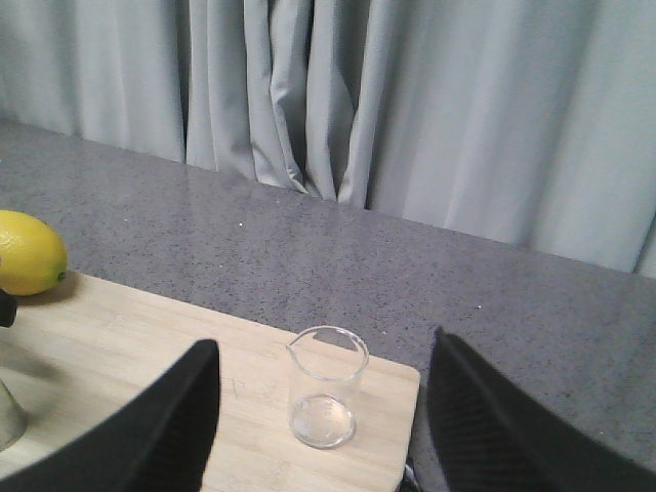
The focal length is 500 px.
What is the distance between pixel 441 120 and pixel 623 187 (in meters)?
0.226

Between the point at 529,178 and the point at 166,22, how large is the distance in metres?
0.524

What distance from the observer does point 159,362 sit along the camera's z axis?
0.367 m

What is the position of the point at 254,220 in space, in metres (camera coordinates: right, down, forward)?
(-0.097, -0.018, 0.629)

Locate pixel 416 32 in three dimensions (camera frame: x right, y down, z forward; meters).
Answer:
(0.104, -0.247, 0.616)

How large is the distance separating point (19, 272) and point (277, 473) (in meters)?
0.249

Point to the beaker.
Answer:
(325,387)

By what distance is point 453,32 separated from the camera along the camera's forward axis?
601 millimetres

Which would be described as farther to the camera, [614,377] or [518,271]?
[518,271]

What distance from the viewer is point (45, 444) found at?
29.8 cm

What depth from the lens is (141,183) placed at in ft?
2.246

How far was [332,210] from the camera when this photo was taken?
0.681 meters

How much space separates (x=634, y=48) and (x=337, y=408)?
0.498 m

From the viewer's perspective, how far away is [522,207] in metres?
0.638

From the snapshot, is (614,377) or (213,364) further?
(614,377)

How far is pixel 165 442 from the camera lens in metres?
0.079

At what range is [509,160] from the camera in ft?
2.026

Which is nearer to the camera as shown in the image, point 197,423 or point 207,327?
point 197,423
